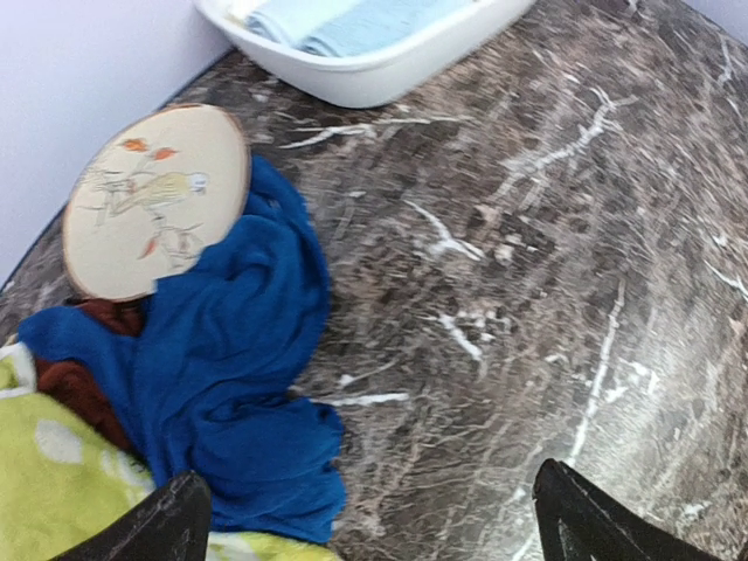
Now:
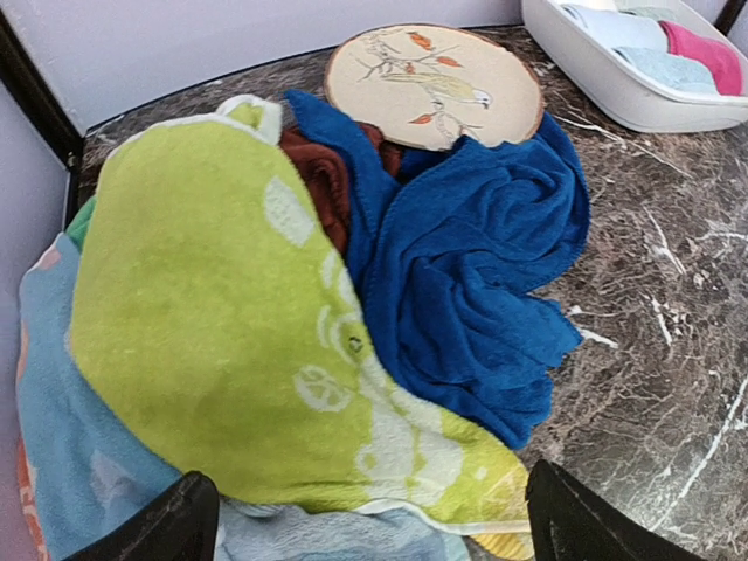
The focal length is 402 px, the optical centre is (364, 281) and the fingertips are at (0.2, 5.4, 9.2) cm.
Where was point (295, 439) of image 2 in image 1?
out of view
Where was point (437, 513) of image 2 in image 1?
out of view
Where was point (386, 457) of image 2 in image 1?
out of view
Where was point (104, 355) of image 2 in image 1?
out of view
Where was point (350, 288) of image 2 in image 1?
[131, 466]
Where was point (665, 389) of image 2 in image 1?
[486, 412]
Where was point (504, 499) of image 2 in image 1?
out of view
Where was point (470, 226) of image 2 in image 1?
[206, 355]
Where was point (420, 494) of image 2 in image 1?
out of view
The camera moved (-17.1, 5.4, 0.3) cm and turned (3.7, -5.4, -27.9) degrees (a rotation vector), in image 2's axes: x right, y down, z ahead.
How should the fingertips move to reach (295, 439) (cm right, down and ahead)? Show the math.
Match in image 1: out of view, so can't triangulate
Estimated depth: about 18.3 cm
Right of the camera: about -3.3 cm
Down from the camera: about 7.6 cm
Offset = (right, down, depth) - fingertips = (-3.3, 7.6, 18.3) - (0.2, 5.4, 9.2) = (-3.5, 2.2, 9.1) cm
Between the fingers? no
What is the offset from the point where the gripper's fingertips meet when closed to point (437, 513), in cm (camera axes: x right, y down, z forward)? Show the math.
Match in image 1: out of view, so can't triangulate
Estimated depth: about 18.8 cm
Right of the camera: about 3.9 cm
Down from the camera: about 12.4 cm
Offset = (right, down, depth) - fingertips = (3.9, 12.4, 18.8) - (0.2, 5.4, 9.2) = (3.7, 7.0, 9.6) cm
Between the fingers? no
